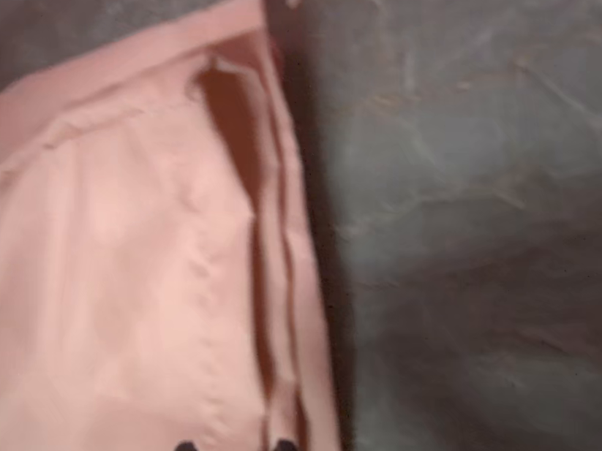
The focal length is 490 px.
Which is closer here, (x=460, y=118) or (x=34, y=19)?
(x=460, y=118)

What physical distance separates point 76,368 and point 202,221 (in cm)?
5.8

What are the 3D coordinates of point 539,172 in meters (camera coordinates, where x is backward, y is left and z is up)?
(-0.117, -0.051, 0.011)

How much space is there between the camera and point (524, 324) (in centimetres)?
11.4

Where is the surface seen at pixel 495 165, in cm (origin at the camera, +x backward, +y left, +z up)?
(-12.1, -4.3, 1.3)

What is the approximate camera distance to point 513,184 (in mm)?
119

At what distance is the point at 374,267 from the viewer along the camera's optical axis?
0.428 feet

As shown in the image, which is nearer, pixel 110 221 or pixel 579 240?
pixel 579 240

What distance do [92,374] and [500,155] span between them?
0.399 feet

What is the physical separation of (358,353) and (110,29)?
0.161 metres

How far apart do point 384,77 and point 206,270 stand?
69mm

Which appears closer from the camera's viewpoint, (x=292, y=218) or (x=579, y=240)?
(x=579, y=240)

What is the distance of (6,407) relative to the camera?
153mm

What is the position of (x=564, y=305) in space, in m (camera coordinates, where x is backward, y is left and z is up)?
(-0.111, -0.052, -0.015)

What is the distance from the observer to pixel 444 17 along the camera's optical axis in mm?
132

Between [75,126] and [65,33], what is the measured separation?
0.300ft

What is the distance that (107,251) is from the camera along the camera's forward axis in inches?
5.55

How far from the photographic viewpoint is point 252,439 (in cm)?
12.8

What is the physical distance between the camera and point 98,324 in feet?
0.458

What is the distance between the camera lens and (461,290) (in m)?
0.121

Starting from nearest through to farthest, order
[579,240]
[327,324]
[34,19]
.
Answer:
[579,240] → [327,324] → [34,19]

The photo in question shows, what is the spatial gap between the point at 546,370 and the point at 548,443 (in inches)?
0.51

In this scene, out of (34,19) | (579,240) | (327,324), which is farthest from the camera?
(34,19)
